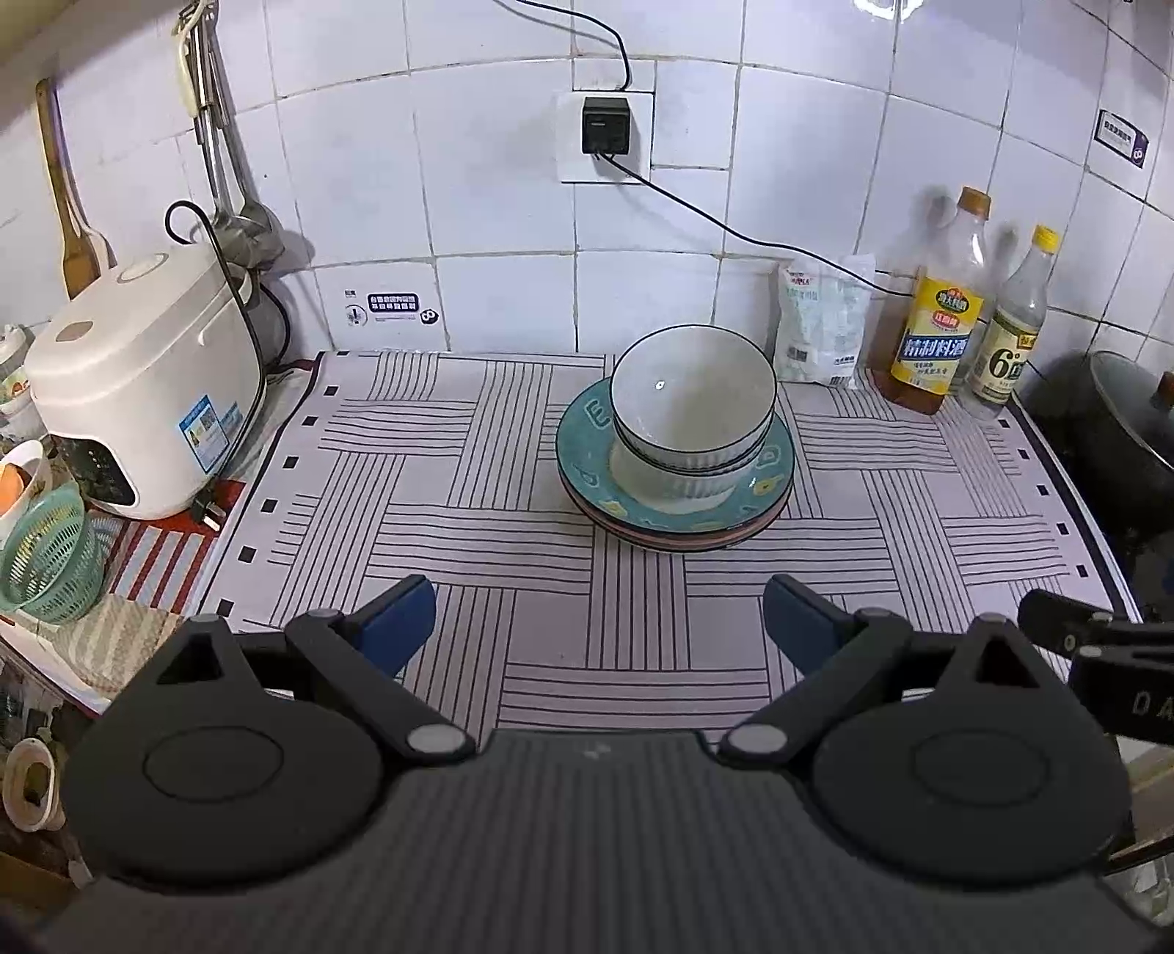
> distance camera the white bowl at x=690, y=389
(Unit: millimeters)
Estimated at 409mm.
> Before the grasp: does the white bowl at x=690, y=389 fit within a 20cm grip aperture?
yes
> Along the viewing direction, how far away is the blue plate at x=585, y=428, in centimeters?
Depth: 47.3cm.
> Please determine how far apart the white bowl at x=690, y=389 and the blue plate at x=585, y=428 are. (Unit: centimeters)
It comes to 10.7cm.
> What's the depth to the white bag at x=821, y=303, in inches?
It's roughly 20.0in from the lens.
